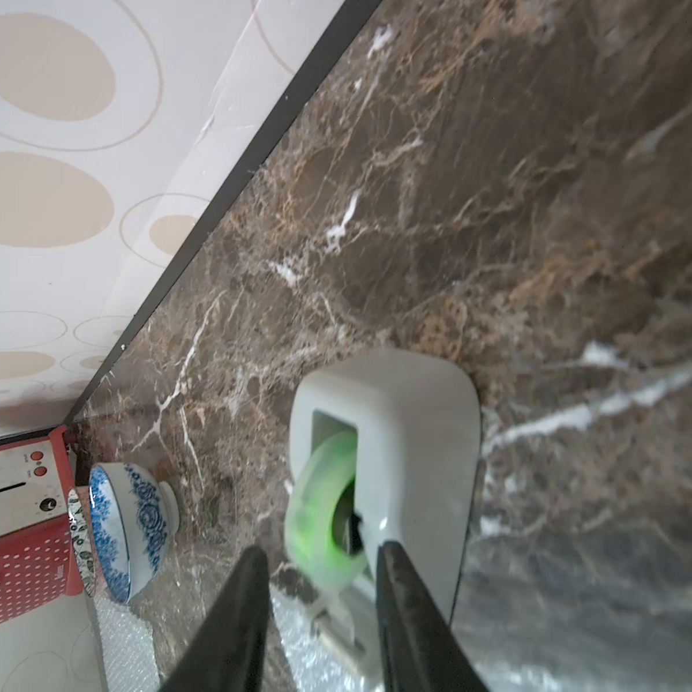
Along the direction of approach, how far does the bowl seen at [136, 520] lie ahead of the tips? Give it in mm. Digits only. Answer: 162
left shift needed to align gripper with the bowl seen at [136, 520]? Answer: Yes
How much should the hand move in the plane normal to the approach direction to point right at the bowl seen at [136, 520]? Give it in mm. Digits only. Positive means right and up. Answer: [-155, -177]
